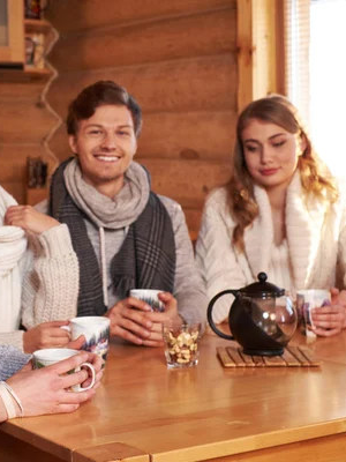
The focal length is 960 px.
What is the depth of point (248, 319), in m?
2.133
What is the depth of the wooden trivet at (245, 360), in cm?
209.6
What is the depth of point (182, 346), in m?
2.082
